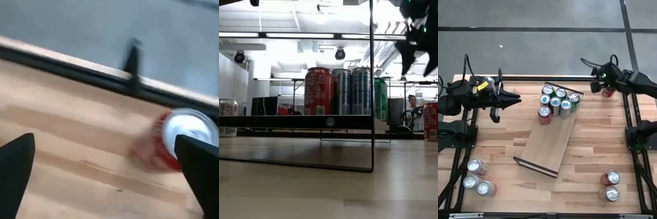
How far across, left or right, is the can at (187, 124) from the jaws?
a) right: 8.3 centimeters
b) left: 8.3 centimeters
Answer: a) right: 8.3 centimeters
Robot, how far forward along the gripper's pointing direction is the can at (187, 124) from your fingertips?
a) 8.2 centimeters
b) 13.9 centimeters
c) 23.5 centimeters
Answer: a) 8.2 centimeters
